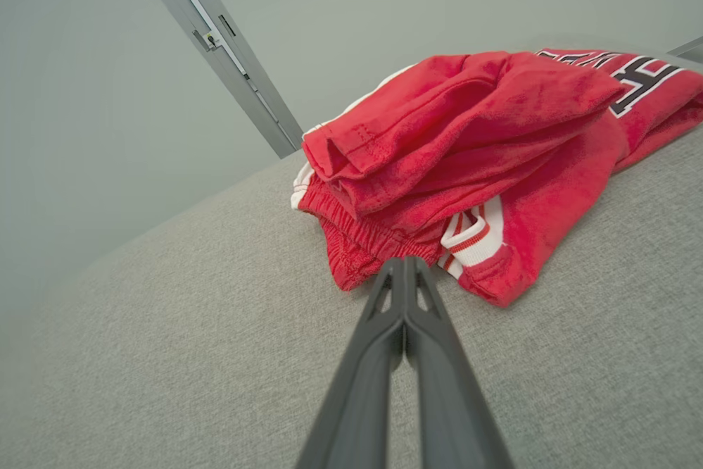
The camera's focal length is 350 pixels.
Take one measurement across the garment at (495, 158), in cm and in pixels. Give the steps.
Physical size ≈ 21.8 cm
Endpoints: (331, 270), (646, 57)
Size in the image = √((646 − 331)² + (270 − 57)²) = 380 px
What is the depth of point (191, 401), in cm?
19.8
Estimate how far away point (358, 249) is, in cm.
18.5
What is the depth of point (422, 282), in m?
0.092
